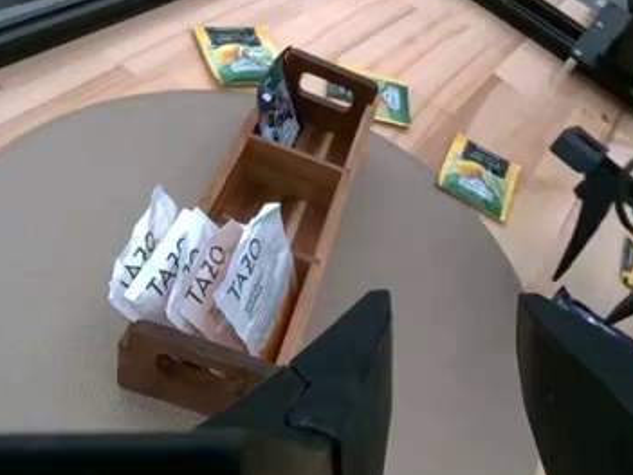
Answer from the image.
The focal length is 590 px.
Taking depth into account, the point at (552, 0) and the point at (404, 419) are 628 mm apart.
The point at (552, 0) has a depth from the camera of 728 mm.
Along the camera's viewing axis, the point at (397, 177) is 464 mm out.
The point at (628, 250) appears at a camera distance of 482 mm.
As for the point at (404, 419) and the point at (617, 105), the farther away is the point at (617, 105).
